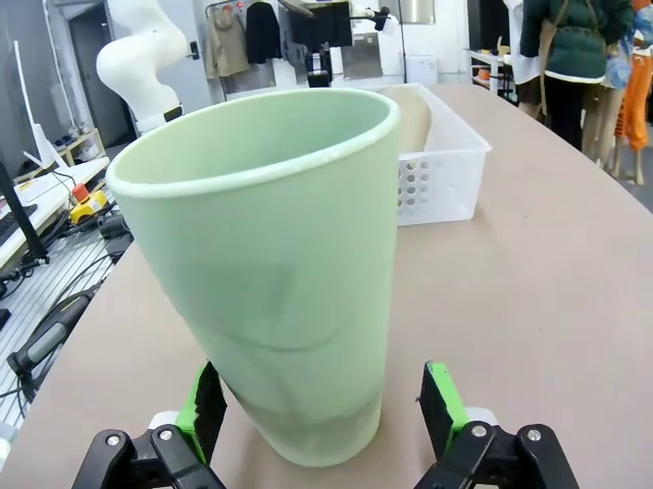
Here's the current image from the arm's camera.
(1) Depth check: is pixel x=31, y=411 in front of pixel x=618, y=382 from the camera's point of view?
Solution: No.
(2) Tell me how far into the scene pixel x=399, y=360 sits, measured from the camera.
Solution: 218 mm.
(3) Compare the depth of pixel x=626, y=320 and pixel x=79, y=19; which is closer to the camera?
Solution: Pixel x=626, y=320.
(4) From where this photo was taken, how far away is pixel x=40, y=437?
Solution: 181 mm.
